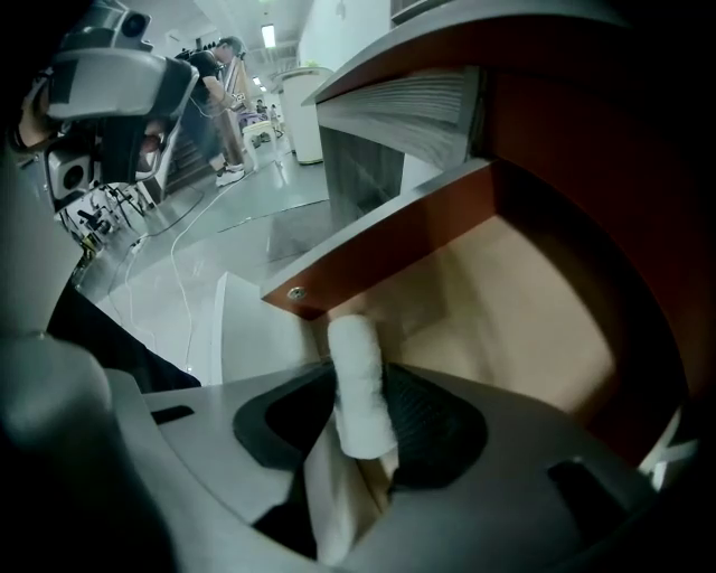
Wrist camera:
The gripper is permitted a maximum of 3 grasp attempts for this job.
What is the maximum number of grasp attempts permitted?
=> 3 attempts
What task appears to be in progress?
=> Moving a white roll at an open drawer
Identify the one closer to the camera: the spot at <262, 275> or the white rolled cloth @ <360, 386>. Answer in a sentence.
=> The white rolled cloth @ <360, 386> is the nearer one.
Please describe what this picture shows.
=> A robotic gripper holds a white, roll-shaped object at an open drawer with reddish-brown sides, while a person stands in the background of a bright indoor space.
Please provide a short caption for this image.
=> Gripper holding a white roll by a drawer
